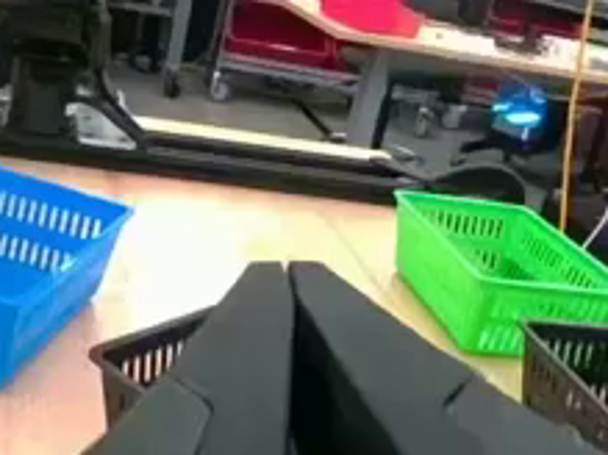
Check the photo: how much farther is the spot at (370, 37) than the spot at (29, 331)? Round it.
2.21m
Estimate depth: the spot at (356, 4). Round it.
2.70m
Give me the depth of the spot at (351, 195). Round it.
0.81m
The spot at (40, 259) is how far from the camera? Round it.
0.53m
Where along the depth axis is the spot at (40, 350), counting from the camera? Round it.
0.46m
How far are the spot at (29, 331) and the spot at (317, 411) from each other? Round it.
0.35m
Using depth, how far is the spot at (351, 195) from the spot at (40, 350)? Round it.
0.41m
